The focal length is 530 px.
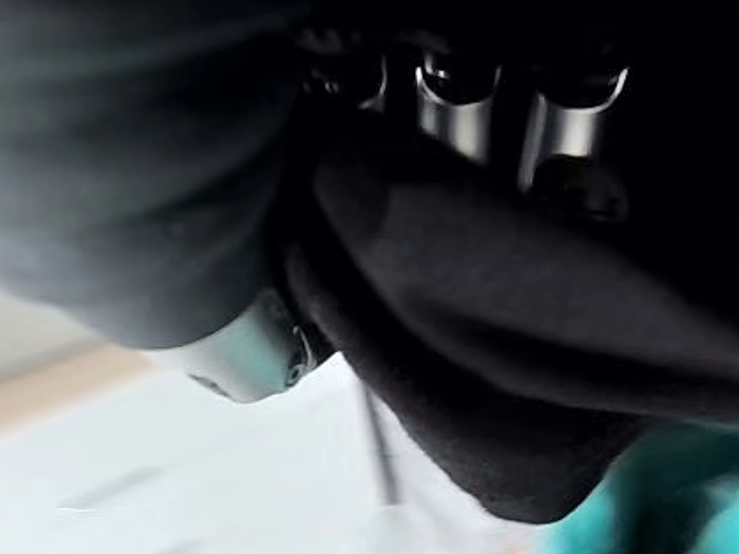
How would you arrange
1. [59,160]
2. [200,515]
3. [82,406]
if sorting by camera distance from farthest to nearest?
[200,515] → [82,406] → [59,160]

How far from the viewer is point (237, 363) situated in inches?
3.29

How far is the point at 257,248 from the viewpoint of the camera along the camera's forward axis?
71 millimetres

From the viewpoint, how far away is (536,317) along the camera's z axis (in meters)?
0.07

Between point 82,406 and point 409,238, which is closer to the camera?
point 409,238

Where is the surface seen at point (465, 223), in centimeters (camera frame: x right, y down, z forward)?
(1.2, -0.6, 6.5)

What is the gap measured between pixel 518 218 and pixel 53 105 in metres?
0.05

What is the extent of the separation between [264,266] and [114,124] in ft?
0.09

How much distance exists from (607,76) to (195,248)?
0.191 feet

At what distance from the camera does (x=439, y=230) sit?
0.216 ft

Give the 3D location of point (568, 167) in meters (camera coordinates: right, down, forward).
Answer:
(0.029, -0.016, 0.079)

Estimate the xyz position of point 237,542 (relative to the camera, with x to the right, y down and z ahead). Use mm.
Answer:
(-358, 718, 1399)

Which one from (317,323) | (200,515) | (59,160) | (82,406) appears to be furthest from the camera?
(200,515)

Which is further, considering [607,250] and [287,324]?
[287,324]

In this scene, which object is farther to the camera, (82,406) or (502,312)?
(82,406)

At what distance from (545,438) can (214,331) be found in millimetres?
49

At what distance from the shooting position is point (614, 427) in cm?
7.2

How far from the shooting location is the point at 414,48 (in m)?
0.08

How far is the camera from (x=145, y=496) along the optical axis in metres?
1.22

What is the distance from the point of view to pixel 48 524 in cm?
113.7

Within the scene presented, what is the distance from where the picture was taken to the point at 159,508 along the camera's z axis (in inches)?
49.08

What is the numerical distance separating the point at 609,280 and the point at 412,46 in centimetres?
4.2

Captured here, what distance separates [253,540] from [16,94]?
1.59 m
